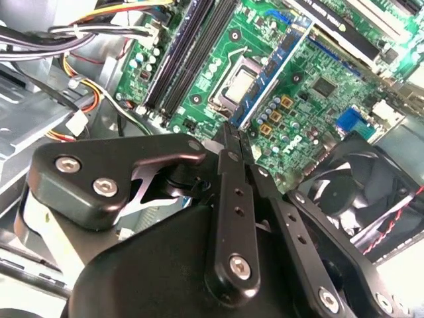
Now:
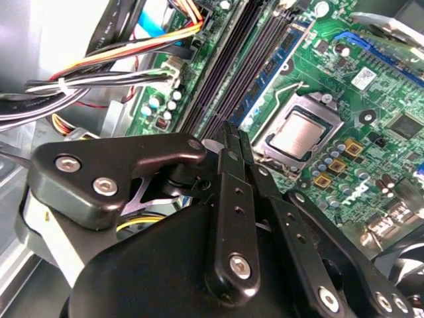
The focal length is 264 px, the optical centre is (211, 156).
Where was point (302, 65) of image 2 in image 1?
[247, 35]
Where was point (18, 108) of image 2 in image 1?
[44, 42]
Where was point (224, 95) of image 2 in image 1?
[191, 55]
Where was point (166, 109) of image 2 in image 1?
[148, 63]
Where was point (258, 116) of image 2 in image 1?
[216, 73]
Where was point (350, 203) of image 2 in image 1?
[289, 151]
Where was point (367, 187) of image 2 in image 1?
[301, 138]
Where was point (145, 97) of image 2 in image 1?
[133, 54]
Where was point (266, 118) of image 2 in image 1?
[222, 75]
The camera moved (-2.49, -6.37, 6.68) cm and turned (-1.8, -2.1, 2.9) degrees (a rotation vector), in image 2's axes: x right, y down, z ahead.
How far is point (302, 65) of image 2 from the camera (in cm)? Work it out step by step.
Match in image 1: (247, 35)
Lens distortion: small
Corrected for the turn = (247, 35) rotated by (1.8, 2.1, -2.9) degrees = (251, 22)
Shift in x = 251 - 302 = -51 px
Pixels from centre = 251 - 211 = 40 px
Depth = (focal length * move right - pixels from centre * move ahead) / shift = (264 * (-2.49) - 40 * 6.68) / (-51) = (-657.36 - 267.2) / (-51) = -924.56 / (-51) = 18.1 cm
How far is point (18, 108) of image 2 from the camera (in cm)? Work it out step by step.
Match in image 1: (44, 42)
Lens distortion: small
Corrected for the turn = (44, 42) rotated by (1.8, 2.1, -2.9) degrees = (49, 43)
Shift in y = 43 - 108 = -65 px
Pixels from centre = 43 - 156 = -113 px
Depth = (focal length * move down - pixels from centre * move ahead) / shift = (264 * (-6.37) - (-113) * 6.68) / (-65) = (-1681.68 - (-754.84)) / (-65) = -926.84 / (-65) = 14.3 cm
